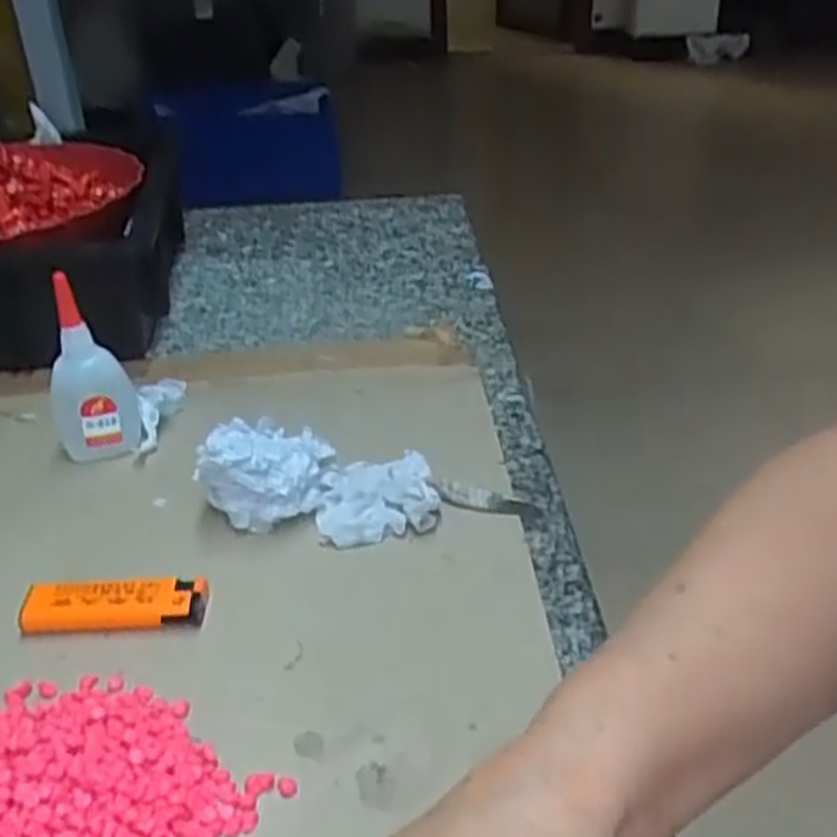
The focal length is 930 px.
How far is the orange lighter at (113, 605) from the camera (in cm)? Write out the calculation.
Opposite edges: (19, 610), (208, 600)
True size ≈ 8.6 cm
Size in the image = √((208 - 19)² + (610 - 600)²) = 189 px
Distance = focal length × true size / size in the image = 930 × 8.6 / 189 = 42.3 cm
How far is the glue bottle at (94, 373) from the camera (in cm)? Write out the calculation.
Opposite edges: (64, 272), (95, 461)
True size ≈ 10.7 cm
Size in the image = √((95 - 64)² + (461 - 272)²) = 192 px
Distance = focal length × true size / size in the image = 930 × 10.7 / 192 = 51.8 cm
